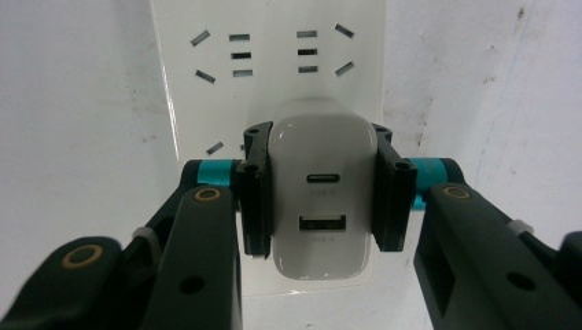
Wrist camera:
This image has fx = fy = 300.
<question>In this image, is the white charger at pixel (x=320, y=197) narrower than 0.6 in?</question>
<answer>No.</answer>
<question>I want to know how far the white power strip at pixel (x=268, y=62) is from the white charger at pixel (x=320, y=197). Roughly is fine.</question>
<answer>2 in.</answer>
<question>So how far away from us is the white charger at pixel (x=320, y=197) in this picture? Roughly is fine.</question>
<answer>4 in.</answer>
